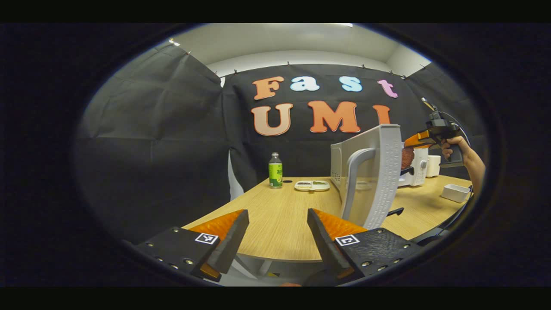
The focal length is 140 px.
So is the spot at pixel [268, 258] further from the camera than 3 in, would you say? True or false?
true
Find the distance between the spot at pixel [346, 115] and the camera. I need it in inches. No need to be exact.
Approximately 33 in.
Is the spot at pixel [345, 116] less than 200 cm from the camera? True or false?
true
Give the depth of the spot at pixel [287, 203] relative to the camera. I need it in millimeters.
The spot at pixel [287, 203] sits about 450 mm away.
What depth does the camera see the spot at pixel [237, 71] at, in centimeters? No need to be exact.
Maybe 106 cm.
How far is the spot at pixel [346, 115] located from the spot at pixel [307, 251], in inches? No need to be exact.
Roughly 37 in in a straight line.
